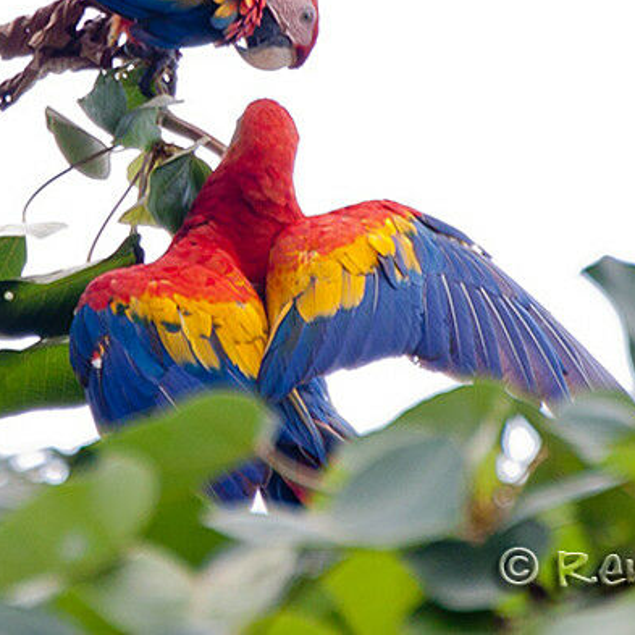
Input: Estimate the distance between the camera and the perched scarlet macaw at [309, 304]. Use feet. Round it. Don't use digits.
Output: seven feet
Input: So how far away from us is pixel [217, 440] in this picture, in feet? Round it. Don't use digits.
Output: four feet
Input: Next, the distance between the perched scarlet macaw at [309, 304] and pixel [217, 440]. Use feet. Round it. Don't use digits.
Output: three feet
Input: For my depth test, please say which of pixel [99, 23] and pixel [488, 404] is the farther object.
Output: pixel [99, 23]
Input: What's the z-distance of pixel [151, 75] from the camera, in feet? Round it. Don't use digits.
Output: eight feet
